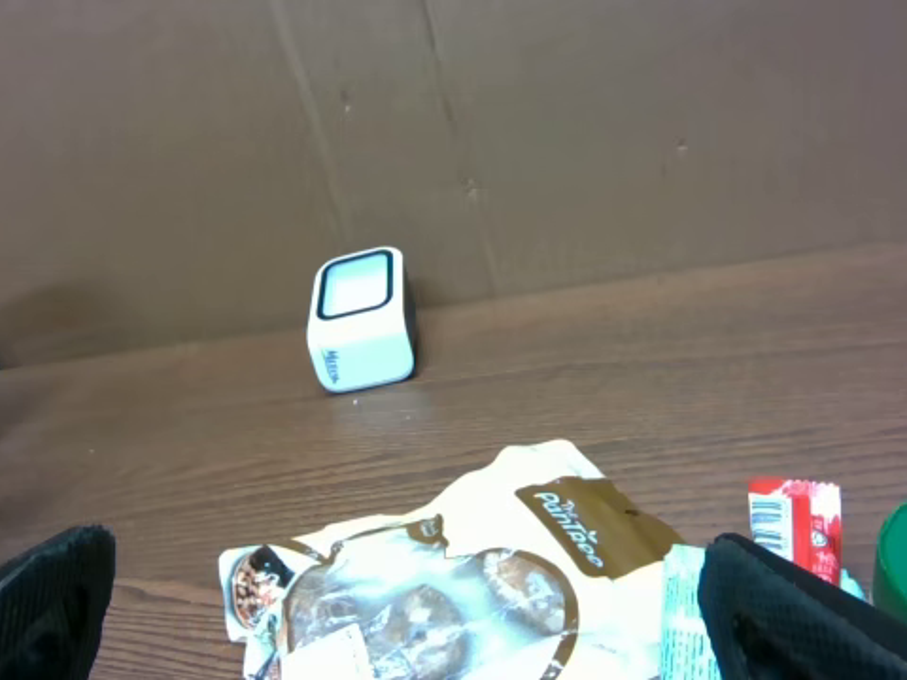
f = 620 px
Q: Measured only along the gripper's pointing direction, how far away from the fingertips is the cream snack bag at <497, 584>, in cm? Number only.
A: 14.2
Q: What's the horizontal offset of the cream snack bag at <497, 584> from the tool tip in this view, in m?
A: right: 0.040
